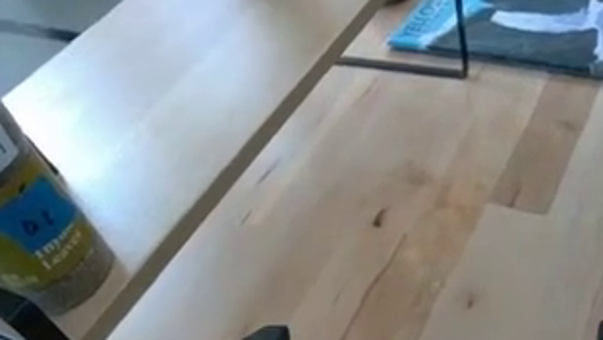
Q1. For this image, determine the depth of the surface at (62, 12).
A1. 303.7 cm

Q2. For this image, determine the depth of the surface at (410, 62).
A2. 60.4 cm

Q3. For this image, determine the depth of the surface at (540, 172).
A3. 45.4 cm

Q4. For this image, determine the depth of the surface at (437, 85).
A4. 56.5 cm

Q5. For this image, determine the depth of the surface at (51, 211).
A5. 24.8 cm

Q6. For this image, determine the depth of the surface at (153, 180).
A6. 31.8 cm

